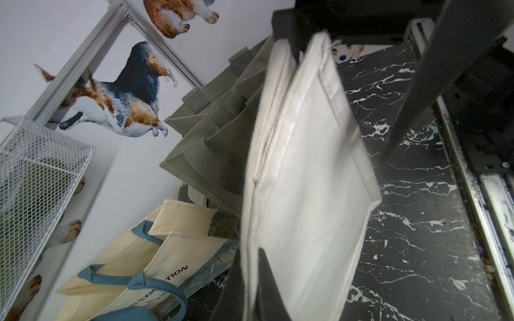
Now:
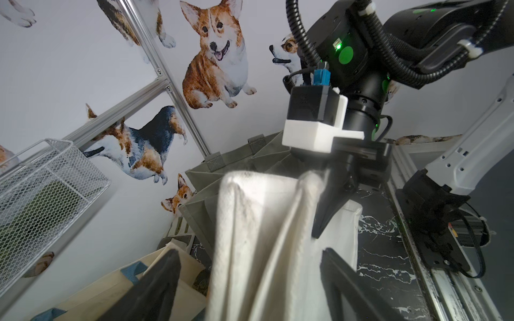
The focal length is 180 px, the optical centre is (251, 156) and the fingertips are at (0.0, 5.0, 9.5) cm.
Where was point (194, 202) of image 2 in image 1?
[175, 155]
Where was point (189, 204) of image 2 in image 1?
[170, 159]
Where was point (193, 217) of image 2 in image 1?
[182, 171]
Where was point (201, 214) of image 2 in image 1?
[188, 167]
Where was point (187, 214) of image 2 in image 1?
[173, 169]
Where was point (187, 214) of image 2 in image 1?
[172, 169]
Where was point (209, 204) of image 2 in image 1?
[190, 155]
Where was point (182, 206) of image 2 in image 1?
[163, 163]
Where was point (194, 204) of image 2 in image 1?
[175, 157]
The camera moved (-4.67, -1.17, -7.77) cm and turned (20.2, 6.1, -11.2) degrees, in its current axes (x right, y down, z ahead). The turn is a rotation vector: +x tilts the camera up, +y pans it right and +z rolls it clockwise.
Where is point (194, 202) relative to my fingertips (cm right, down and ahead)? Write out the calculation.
Match in image 1: (175, 155)
Lens distortion: small
Corrected for the turn = (175, 155) rotated by (-20.2, -6.1, 11.2) degrees = (142, 204)
Shift in x = 142 − 194 = -52 px
Pixels from centre = 142 − 251 = -109 px
Depth = (focal length × move right − pixels from centre × move ahead) / shift = (180 × (-4.67) − (-109) × (-7.77)) / (-52) = (-840.6 − 846.93) / (-52) = -1687.53 / (-52) = 32.5 cm
Right of the camera ≈ -10.3 cm
Down from the camera ≈ 7.7 cm
Offset = (right, down, depth) − fingertips = (-10.3, 7.7, 32.5) − (0.0, 5.0, 9.5) = (-10.3, 2.7, 23.0) cm
If I closed now, would that point be between the fingertips? no
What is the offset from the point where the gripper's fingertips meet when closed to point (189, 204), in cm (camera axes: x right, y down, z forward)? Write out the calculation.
Match in image 1: (170, 159)
Lens distortion: small
Corrected for the turn = (170, 159) rotated by (-20.2, -6.1, 11.2) degrees = (135, 207)
Shift in x = 135 − 189 = -54 px
Pixels from centre = 135 − 251 = -116 px
Depth = (focal length × move right − pixels from centre × move ahead) / shift = (180 × (-4.67) − (-116) × (-7.77)) / (-54) = (-840.6 − 901.32) / (-54) = -1741.92 / (-54) = 32.3 cm
Right of the camera ≈ -11.1 cm
Down from the camera ≈ 8.0 cm
Offset = (right, down, depth) − fingertips = (-11.1, 8.0, 32.3) − (0.0, 5.0, 9.5) = (-11.1, 3.0, 22.8) cm
If I closed now, would that point be between the fingertips? no
